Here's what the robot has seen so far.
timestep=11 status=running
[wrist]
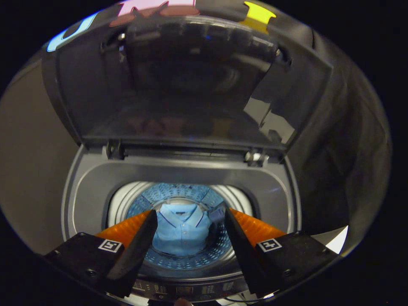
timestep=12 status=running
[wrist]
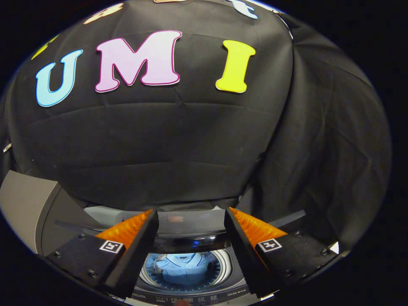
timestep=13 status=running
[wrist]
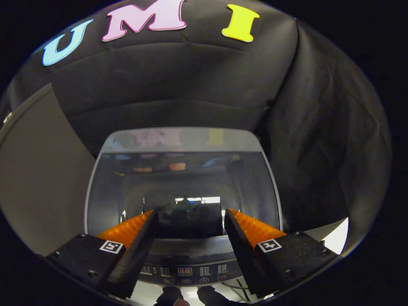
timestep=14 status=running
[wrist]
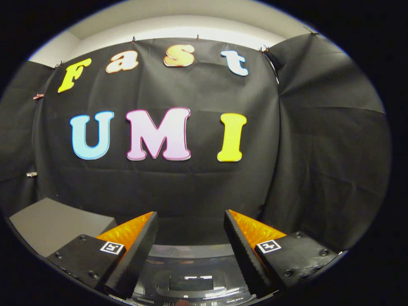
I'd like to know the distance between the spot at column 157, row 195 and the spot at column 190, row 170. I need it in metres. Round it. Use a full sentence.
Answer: The direct distance between the spot at column 157, row 195 and the spot at column 190, row 170 works out to 0.25 m.
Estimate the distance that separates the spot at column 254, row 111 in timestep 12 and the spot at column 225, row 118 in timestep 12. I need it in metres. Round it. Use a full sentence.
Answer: The real-world distance between the spot at column 254, row 111 in timestep 12 and the spot at column 225, row 118 in timestep 12 is approximately 0.16 m.
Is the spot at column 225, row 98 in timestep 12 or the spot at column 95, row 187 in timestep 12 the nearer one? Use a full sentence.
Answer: The spot at column 225, row 98 in timestep 12 and the spot at column 95, row 187 in timestep 12 differ in depth, and the closer of them is the spot at column 225, row 98 in timestep 12.
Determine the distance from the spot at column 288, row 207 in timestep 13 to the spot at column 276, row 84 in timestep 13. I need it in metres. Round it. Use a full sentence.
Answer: The distance of the spot at column 288, row 207 in timestep 13 from the spot at column 276, row 84 in timestep 13 is about 0.86 m.
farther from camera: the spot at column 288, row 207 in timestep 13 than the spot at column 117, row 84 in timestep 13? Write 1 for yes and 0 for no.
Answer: 1
